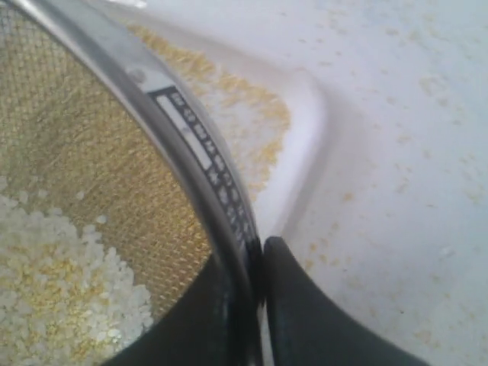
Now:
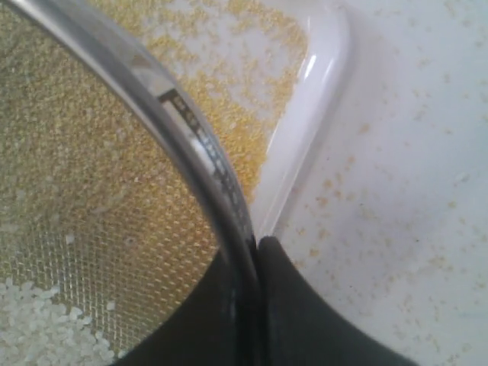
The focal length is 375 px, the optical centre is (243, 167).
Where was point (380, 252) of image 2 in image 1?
[364, 321]
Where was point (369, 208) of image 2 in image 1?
[352, 275]
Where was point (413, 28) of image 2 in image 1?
[393, 105]
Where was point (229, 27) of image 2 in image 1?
[220, 100]
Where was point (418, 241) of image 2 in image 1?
[403, 313]
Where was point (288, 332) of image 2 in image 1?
on the gripper
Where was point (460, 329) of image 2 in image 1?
out of view
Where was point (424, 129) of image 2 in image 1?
[406, 200]
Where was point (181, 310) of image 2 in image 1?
on the gripper
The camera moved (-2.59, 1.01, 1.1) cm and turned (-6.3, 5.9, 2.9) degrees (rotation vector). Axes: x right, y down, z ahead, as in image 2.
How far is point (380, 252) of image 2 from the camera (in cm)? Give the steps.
In image 1: (364, 321)
Lens distortion: small
Corrected for the turn = (364, 321) rotated by (6.3, -5.9, -2.9) degrees = (325, 266)
Shift in x = 325 - 380 = -55 px
Pixels from centre = 325 - 243 = 82 px
Depth = (focal length * move right - pixels from centre * move ahead) / shift = (375 * (-2.59) - 82 * 1.1) / (-55) = (-971.25 - 90.2) / (-55) = -1061.45 / (-55) = 19.3 cm
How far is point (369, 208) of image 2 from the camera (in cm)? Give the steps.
In image 1: (352, 275)
Lens distortion: small
Corrected for the turn = (352, 275) rotated by (6.3, -5.9, -2.9) degrees = (313, 225)
Shift in x = 313 - 369 = -56 px
Pixels from centre = 313 - 243 = 70 px
Depth = (focal length * move right - pixels from centre * move ahead) / shift = (375 * (-2.59) - 70 * 1.1) / (-56) = (-971.25 - 77) / (-56) = -1048.25 / (-56) = 18.7 cm
